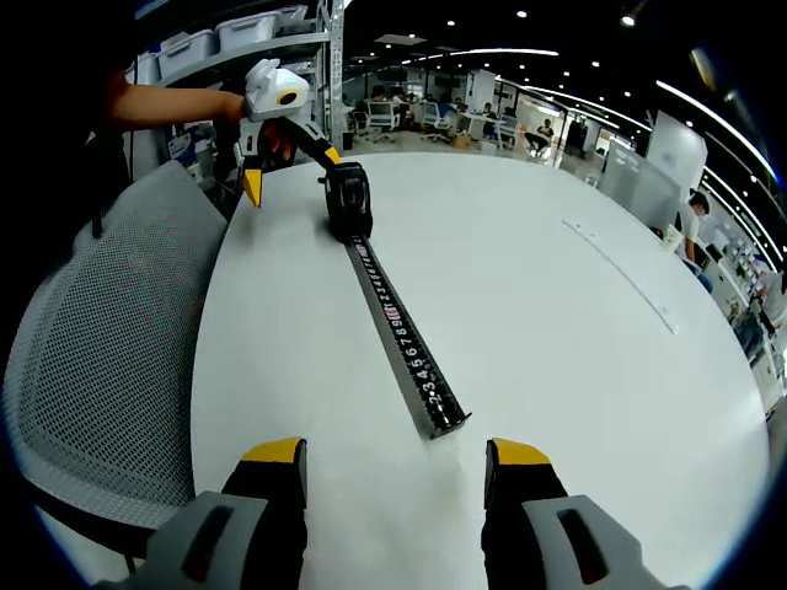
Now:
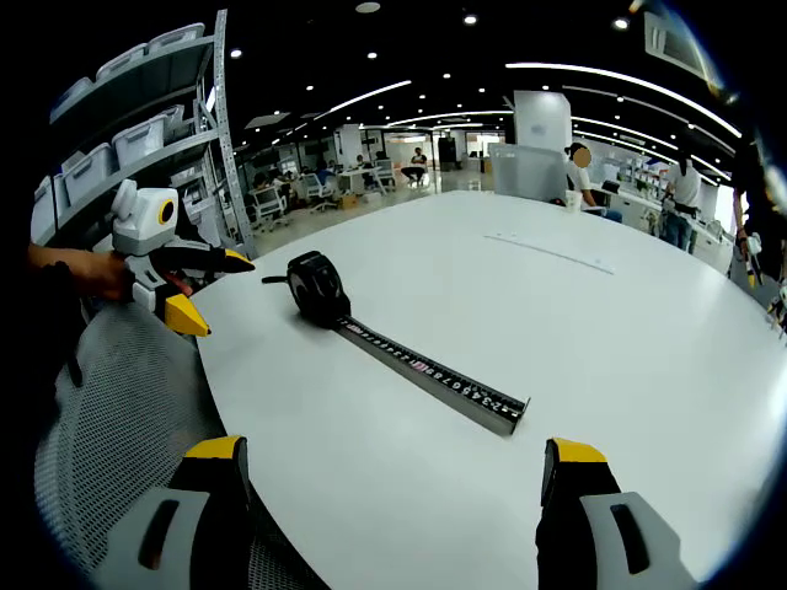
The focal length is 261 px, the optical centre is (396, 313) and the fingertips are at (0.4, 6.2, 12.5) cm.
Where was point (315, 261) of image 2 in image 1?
[349, 171]
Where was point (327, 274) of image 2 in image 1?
[354, 187]
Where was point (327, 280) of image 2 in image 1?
[351, 193]
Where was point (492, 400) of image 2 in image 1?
[435, 389]
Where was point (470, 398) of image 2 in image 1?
[412, 374]
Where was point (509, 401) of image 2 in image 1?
[452, 401]
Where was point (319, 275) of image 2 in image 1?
[345, 186]
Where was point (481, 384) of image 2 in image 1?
[436, 365]
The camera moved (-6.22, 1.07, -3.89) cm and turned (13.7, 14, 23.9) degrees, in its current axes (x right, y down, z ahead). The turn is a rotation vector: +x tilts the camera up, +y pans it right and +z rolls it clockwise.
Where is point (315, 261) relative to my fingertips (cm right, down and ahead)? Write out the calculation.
In image 1: (349, 171)
Lens distortion: too large to triangulate
Depth ≈ 30.2 cm
Right of the camera ≈ -9.9 cm
Down from the camera ≈ -6.3 cm
Offset = (right, down, depth) − fingertips = (-9.9, -6.3, 30.2) − (0.4, 6.2, 12.5) = (-10.3, -12.5, 17.7) cm
Would closing now pinch that exact spot? no
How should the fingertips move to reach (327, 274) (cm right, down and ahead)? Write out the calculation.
In image 1: (354, 187)
Lens distortion: small
With the camera's turn undone = (354, 187) rotated by (-13.7, -14, -23.9) degrees = (255, 289)
Parallax in x = 255 − 327 = -72 px
Pixels from centre = 255 − 396 = -141 px
Depth = (focal length × move right − pixels from centre × move ahead) ÷ parallax = (261 × (-6.22) − (-141) × (-3.89)) ÷ (-72) = (-1623.42 − 548.49) ÷ (-72) = -2171.91 ÷ (-72) = 30.2 cm
Right of the camera ≈ -8.2 cm
Down from the camera ≈ -4.6 cm
Offset = (right, down, depth) − fingertips = (-8.2, -4.6, 30.2) − (0.4, 6.2, 12.5) = (-8.6, -10.8, 17.7) cm
Would closing now pinch that exact spot? no
